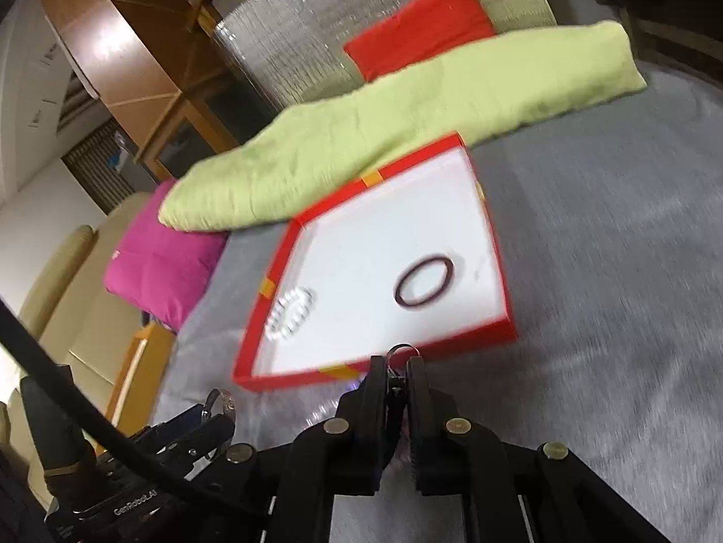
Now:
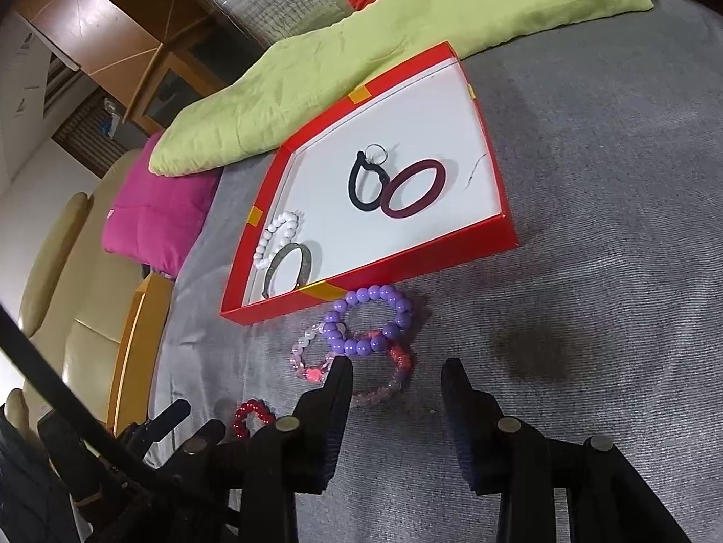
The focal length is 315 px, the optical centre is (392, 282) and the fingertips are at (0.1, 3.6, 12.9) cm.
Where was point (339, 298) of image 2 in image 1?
[353, 378]
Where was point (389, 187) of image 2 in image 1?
[400, 275]
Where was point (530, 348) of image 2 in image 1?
[526, 425]
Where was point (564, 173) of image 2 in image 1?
[560, 271]
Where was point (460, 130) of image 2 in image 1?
[468, 226]
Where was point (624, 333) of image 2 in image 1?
[606, 412]
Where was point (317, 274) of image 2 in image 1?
[331, 354]
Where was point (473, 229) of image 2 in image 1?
[480, 328]
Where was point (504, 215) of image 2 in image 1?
[507, 316]
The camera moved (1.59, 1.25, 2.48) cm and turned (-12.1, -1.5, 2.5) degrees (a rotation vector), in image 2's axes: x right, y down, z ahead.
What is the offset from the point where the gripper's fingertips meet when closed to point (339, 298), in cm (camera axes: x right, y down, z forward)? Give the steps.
Same point in image 1: (353, 378)
Lens distortion: small
With the camera's turn undone = (353, 378) rotated by (12.1, 1.5, -2.5) degrees = (365, 310)
Parallax in x = 365 - 339 = 26 px
Pixels from centre = 365 - 392 = -27 px
Depth = (focal length * move right - pixels from centre * move ahead) / parallax = (315 * 1.59 - (-27) * 2.48) / 26 = (500.85 - (-66.96)) / 26 = 567.81 / 26 = 21.8 cm
Right of the camera = (x - centre x) * depth / focal length = (339 - 392) * 21.8 / 315 = -3.7 cm
Down from the camera = (y - centre y) * depth / focal length = (298 - 282) * 21.8 / 315 = 1.1 cm
From the fingertips = (right, down, depth) - fingertips = (-3.7, 1.1, 21.8) - (0.1, 3.6, 12.9) = (-3.8, -2.5, 8.9) cm
Between the fingers? no
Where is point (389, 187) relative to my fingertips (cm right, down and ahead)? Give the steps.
Same point in image 1: (400, 275)
Lens distortion: too large to triangulate
Depth by eye ~ 23.2 cm
Right of the camera ~ -0.3 cm
Down from the camera ~ -7.2 cm
From the fingertips = (right, down, depth) - fingertips = (-0.3, -7.2, 23.2) - (0.1, 3.6, 12.9) = (-0.4, -10.8, 10.3) cm
Between the fingers? no
